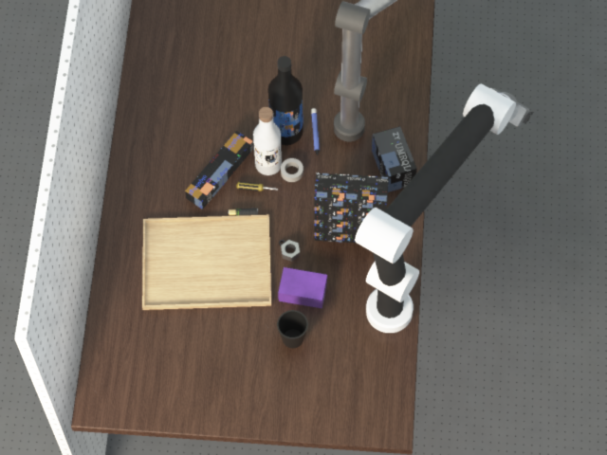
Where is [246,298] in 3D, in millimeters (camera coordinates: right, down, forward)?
(-126, 155, 3760)

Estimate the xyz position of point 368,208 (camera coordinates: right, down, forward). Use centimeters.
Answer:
(13.9, -4.2, 366.2)

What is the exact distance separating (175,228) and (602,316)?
1240 millimetres

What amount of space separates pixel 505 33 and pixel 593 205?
0.580 metres

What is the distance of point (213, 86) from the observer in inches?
157.57

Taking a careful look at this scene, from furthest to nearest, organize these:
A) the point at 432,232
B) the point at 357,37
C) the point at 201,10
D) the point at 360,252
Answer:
1. the point at 432,232
2. the point at 201,10
3. the point at 360,252
4. the point at 357,37

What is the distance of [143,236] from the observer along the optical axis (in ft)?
12.522

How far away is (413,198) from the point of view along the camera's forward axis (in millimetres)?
3340

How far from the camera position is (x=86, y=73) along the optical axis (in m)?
3.652

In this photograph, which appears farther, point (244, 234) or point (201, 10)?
point (201, 10)

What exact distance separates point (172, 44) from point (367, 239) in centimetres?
100.3

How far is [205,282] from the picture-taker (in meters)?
3.778

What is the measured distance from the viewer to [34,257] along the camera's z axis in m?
3.251

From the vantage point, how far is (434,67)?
15.657ft

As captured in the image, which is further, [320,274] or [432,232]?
[432,232]

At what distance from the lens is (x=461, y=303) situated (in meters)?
4.456

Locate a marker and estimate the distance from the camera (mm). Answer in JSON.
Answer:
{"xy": [315, 131], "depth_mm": 3935}

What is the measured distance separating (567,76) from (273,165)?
1233 millimetres
